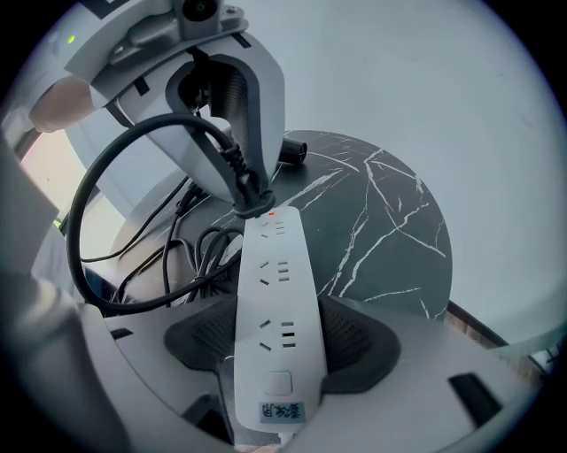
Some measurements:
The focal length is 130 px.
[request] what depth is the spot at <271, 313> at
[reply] 8.0 cm
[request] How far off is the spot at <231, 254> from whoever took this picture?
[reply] 14.1 cm
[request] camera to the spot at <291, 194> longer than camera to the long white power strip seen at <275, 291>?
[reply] yes
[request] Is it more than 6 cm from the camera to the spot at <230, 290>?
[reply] yes
